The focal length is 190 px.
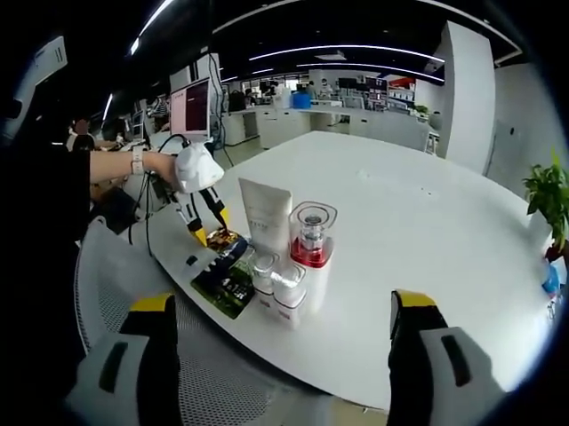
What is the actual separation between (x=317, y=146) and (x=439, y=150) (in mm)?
2229

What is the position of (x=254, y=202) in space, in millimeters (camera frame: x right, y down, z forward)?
(-28, -9, 177)

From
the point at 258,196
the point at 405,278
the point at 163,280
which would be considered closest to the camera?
the point at 258,196

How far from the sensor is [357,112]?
2.320 m

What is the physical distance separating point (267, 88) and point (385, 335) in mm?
5418

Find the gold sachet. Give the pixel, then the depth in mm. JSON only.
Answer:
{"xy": [226, 240], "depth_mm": 371}

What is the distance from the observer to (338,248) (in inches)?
13.21

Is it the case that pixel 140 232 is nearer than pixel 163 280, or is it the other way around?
pixel 163 280

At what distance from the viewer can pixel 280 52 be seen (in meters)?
3.648

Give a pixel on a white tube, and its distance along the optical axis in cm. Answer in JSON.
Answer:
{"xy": [265, 216], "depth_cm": 17.6}

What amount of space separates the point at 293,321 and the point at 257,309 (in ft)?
0.230

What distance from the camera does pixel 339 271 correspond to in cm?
29.4

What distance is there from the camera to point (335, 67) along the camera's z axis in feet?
13.053

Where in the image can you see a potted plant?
(547, 191)

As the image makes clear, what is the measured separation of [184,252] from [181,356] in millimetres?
217

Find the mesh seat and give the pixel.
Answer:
(213, 377)

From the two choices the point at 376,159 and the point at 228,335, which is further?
the point at 376,159

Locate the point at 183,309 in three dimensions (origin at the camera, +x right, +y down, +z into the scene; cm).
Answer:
(-16.7, 16.3, 25.1)

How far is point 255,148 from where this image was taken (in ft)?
10.743

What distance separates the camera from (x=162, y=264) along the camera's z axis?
12.58 inches

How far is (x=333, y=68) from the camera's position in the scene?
13.068 ft
